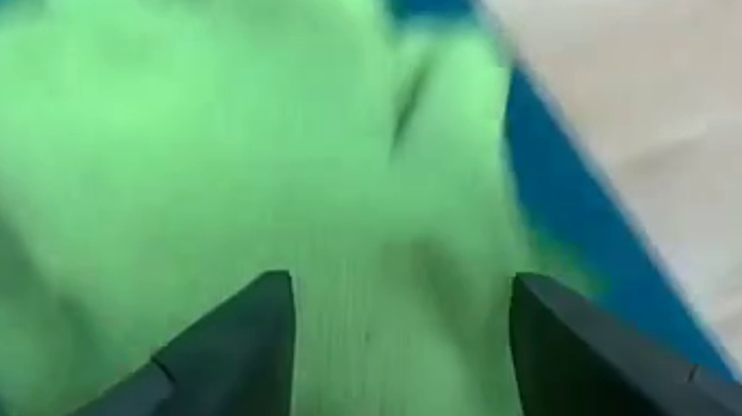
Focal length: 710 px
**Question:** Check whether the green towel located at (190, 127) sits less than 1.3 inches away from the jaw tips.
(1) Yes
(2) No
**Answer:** (2) No

